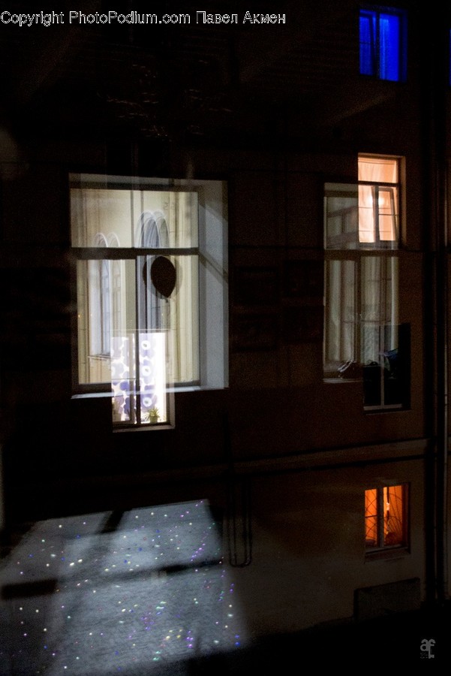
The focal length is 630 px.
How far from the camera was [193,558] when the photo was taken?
14.8 feet

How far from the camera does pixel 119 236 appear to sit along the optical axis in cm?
428

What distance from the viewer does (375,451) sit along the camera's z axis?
17.3 ft

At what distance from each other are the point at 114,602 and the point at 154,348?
1.72 metres

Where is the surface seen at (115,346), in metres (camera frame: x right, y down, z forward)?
(-0.75, 0.06, 4.32)

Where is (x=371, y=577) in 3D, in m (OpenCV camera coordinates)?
(1.20, 1.96, 5.21)

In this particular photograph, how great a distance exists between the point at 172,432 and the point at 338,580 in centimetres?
188

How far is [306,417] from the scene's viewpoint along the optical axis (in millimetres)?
5000

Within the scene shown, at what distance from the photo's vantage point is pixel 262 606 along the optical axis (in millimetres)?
4715

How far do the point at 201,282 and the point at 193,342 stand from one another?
0.43 metres

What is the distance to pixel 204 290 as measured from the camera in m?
4.57

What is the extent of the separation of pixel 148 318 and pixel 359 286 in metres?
1.84

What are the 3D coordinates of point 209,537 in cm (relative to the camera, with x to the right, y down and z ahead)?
(-11, 143, 455)

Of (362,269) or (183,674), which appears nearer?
(183,674)

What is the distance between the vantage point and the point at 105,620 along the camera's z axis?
420cm

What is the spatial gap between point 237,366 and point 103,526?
146cm

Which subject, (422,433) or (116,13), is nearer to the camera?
(116,13)

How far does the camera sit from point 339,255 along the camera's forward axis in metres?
5.09

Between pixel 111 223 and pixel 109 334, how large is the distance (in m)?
0.75

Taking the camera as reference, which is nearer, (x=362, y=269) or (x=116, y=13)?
(x=116, y=13)

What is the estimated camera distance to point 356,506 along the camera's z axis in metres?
5.17
